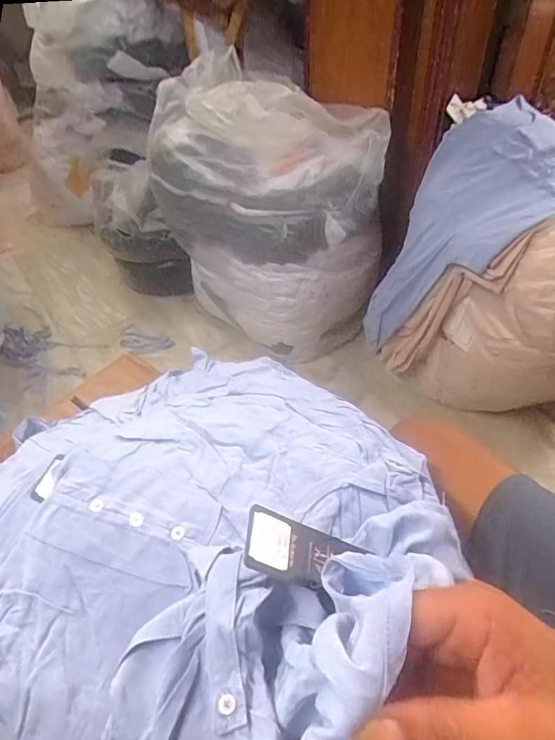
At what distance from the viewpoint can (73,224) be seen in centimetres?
182.1

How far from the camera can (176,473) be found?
434 mm

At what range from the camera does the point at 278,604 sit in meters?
0.353

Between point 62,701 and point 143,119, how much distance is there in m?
1.564

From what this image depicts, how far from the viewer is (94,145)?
5.367ft

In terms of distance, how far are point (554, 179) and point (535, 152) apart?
8.0cm

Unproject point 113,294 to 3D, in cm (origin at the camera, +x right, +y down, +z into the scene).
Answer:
(-54.0, -25.0, 163.3)

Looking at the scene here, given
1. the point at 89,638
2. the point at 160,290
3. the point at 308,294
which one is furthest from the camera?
the point at 160,290

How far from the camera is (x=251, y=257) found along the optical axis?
1.212m

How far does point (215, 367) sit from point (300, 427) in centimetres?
17.1

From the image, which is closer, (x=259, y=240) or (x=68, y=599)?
(x=68, y=599)

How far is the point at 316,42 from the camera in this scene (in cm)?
109.3

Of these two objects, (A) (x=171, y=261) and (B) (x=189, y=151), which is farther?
(A) (x=171, y=261)

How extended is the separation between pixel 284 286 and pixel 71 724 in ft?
3.251

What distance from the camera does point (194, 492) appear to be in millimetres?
421

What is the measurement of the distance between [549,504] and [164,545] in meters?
0.369

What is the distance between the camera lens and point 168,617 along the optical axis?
349mm

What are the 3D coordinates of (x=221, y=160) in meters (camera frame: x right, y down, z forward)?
(-0.126, -0.470, 1.114)

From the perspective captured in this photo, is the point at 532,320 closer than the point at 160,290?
Yes

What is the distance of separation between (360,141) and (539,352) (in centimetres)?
58.6

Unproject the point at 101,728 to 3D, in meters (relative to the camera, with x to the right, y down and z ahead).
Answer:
(-0.124, 0.251, 0.347)

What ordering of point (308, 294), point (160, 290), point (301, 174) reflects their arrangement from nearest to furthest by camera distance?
point (301, 174) → point (308, 294) → point (160, 290)

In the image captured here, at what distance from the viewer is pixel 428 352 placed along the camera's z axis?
120.2 centimetres
